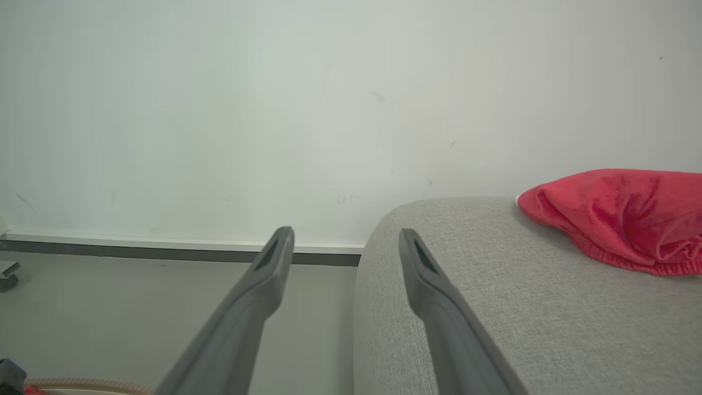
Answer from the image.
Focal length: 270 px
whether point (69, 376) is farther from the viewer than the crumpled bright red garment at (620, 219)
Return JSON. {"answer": true}
